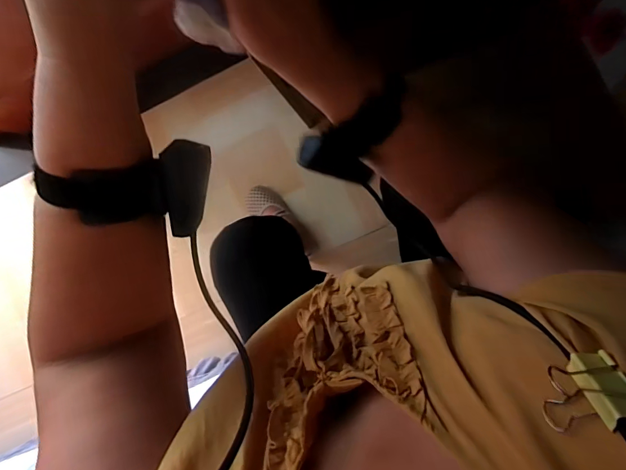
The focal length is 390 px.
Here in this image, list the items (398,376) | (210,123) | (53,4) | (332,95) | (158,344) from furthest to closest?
1. (210,123)
2. (158,344)
3. (332,95)
4. (398,376)
5. (53,4)

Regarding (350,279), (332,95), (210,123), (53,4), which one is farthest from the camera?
(210,123)

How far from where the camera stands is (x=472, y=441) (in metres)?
0.204

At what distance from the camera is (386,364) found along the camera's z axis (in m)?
0.274

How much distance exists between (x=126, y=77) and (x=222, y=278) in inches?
17.34

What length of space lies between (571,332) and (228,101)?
3.770 feet

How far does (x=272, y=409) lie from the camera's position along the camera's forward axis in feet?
0.951

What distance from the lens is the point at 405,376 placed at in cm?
26.3

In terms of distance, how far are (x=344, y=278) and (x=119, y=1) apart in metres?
0.361

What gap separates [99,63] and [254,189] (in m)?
0.865

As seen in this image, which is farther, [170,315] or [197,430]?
[170,315]

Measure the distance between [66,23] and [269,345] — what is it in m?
0.287

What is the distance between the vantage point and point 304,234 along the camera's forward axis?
1.134m

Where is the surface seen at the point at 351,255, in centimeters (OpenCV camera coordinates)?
(10.5, 5.6, 103.4)

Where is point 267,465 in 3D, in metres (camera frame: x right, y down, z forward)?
(-0.028, 0.145, 0.247)

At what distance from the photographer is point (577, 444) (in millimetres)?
173

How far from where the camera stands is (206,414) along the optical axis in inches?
10.94

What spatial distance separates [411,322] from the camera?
1.007 ft

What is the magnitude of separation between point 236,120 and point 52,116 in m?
0.991

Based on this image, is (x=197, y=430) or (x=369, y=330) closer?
(x=197, y=430)

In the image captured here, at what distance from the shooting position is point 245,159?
46.75 inches

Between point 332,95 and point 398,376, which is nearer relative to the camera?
point 398,376

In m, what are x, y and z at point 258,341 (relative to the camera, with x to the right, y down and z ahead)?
(-0.052, 0.103, 0.378)
